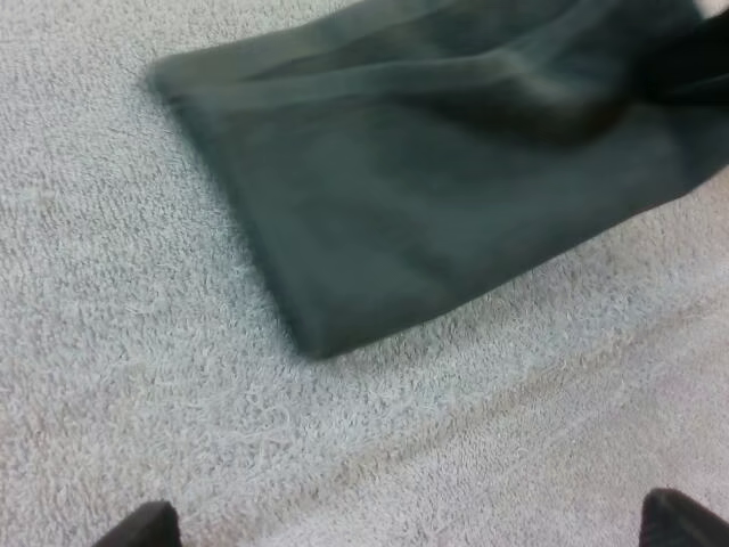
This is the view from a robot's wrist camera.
- From the viewpoint of this shot, is the spot at pixel (236, 421) under 13 centimetres away?
- no
- What's the distance to the spot at pixel (222, 332) from the camera position? I need it in cm. No need to be exact. Say it as you would aloud.
- twenty-five centimetres
- Which is nearer in depth, the spot at pixel (531, 413) or the spot at pixel (231, 190)?
- the spot at pixel (231, 190)
